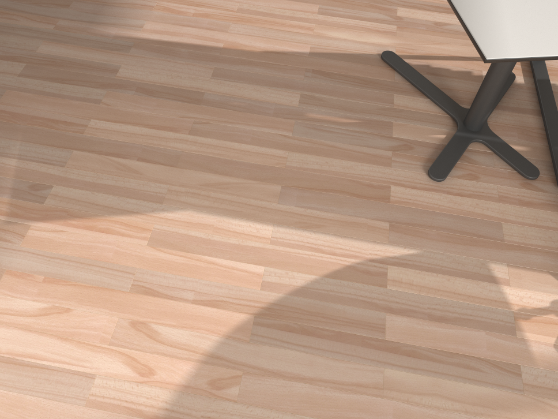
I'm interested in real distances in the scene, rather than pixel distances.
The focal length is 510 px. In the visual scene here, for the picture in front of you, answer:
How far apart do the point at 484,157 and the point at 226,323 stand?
1.23m

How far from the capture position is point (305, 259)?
178 cm

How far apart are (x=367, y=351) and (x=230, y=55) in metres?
1.45

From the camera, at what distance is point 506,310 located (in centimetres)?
172

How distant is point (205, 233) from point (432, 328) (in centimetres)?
81

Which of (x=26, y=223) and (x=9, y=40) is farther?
(x=9, y=40)

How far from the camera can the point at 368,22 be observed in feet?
8.27

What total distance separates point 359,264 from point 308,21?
1.36m

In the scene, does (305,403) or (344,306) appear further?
(344,306)

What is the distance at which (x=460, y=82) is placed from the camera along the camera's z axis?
2306 mm

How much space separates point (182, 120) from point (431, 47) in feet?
4.21

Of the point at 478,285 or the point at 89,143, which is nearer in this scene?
the point at 478,285

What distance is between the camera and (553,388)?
159cm

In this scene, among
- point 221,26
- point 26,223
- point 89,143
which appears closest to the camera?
point 26,223

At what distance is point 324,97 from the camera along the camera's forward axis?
2.21 meters

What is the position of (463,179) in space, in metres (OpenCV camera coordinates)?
(0.73, -0.12, 2.00)

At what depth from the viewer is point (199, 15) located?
249cm

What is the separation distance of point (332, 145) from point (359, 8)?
978mm

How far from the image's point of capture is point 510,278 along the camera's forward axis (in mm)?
1779

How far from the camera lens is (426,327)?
1673 mm

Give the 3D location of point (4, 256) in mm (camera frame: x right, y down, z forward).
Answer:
(-918, 154, 1737)

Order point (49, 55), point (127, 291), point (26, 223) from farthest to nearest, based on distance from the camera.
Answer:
point (49, 55), point (26, 223), point (127, 291)

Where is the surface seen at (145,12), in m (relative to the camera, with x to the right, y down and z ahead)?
(-0.68, -0.99, 2.48)
